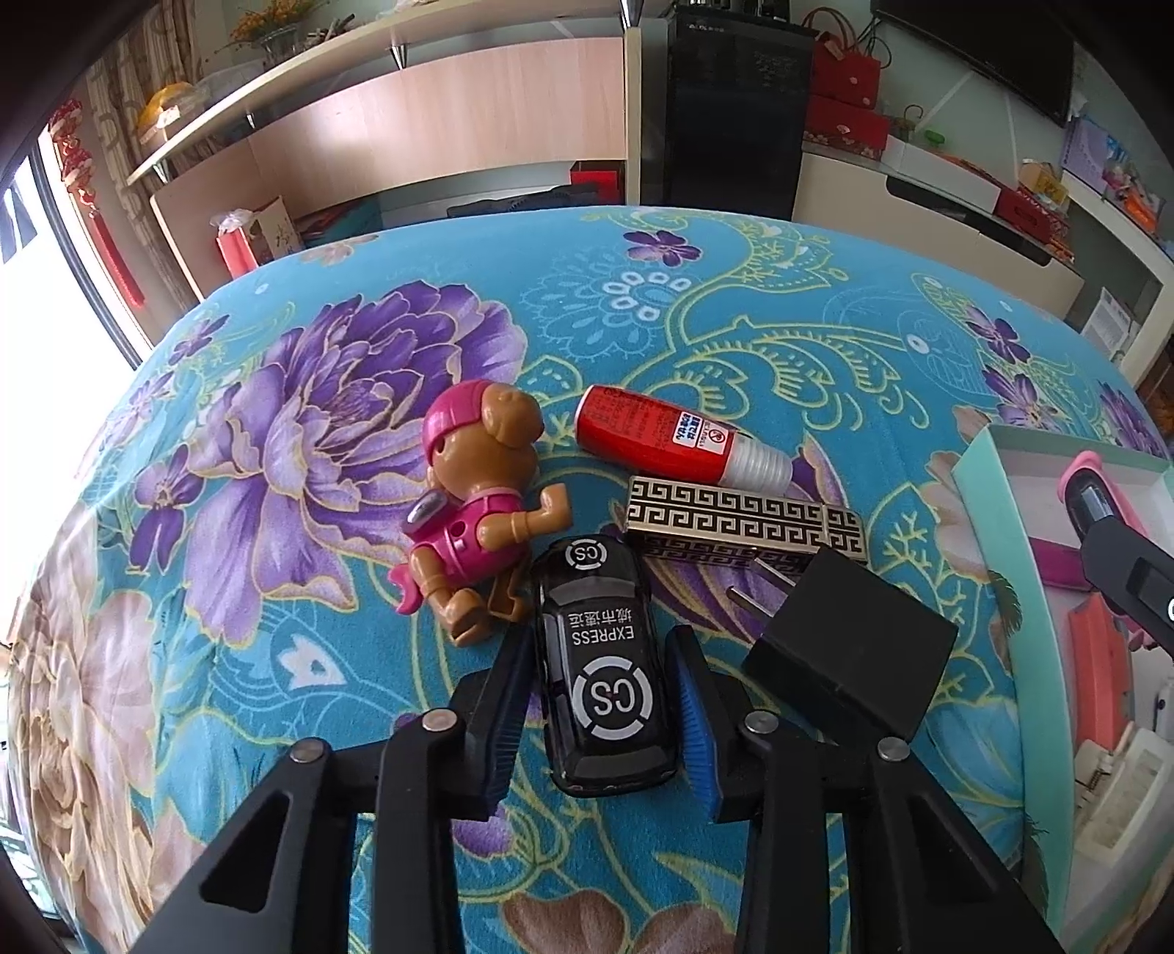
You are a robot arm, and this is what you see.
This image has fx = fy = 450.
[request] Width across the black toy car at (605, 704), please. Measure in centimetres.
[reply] 2.9
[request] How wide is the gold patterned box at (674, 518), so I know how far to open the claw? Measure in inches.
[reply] 0.9
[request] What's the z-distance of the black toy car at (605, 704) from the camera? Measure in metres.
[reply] 0.096
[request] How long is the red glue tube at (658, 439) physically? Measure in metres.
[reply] 0.076
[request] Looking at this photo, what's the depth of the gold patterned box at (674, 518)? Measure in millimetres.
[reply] 133
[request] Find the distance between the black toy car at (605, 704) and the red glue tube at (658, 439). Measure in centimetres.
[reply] 8.5
